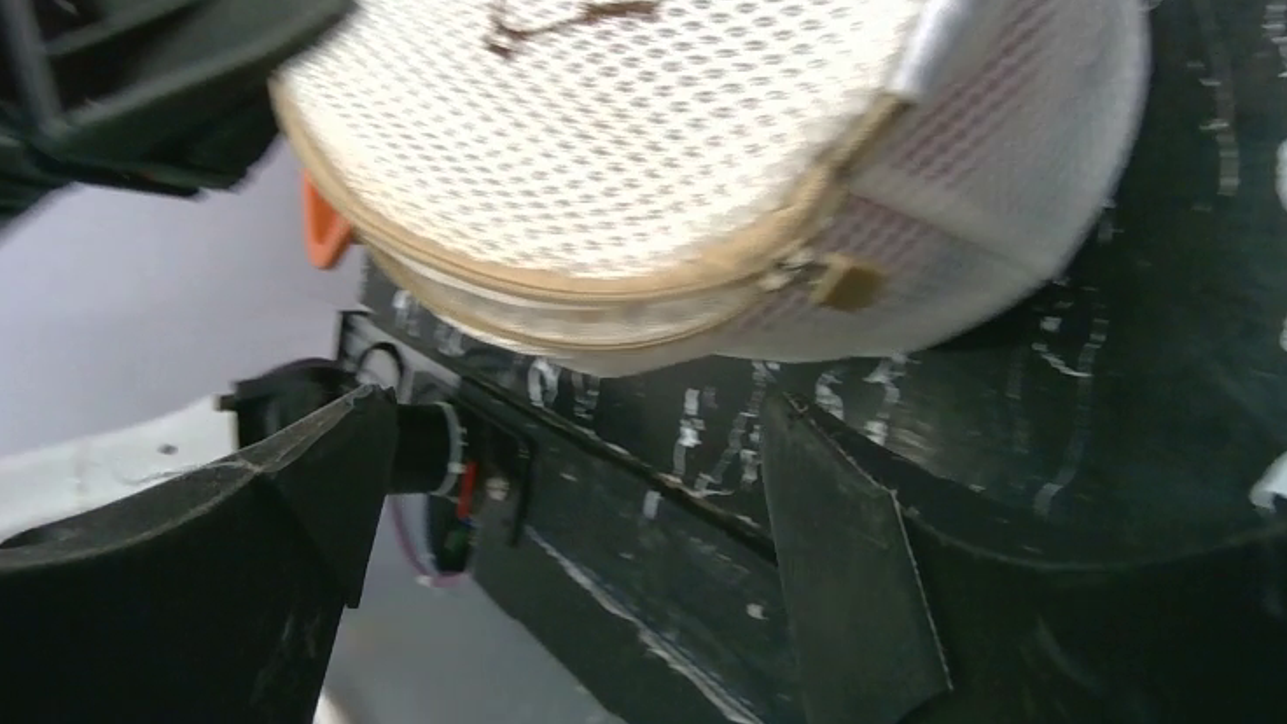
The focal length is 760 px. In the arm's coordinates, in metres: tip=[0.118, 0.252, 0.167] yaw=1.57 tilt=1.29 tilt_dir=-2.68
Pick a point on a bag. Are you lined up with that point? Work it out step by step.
Bag: at (696, 123)
Going straight down, the gripper lands at: (996, 414)
Error right in the picture ~ 0.031 m (measured in the arm's xy plane; from this camera angle, the point appears left of the landing spot)
Error up in the picture ~ 0.049 m
Picture right, in the arm's axes = (cos(yaw), sin(yaw)) = (cos(1.57), sin(1.57)) = (0.001, 1.000)
Picture up, in the arm's axes = (-sin(yaw), cos(yaw)) = (-1.000, 0.001)
Move = error right * picture right + error up * picture up = 0.031 * (0.001, 1.000) + 0.049 * (-1.000, 0.001) = (-0.049, 0.031) m
Goal = tip + move = (0.118, 0.252) + (-0.049, 0.031) = (0.069, 0.283) m
Distance to move = sqrt((-0.049)**2 + 0.031**2) = 0.058 m
Lined up (within 0.02 m)? 0.058 >= 0.02, so no
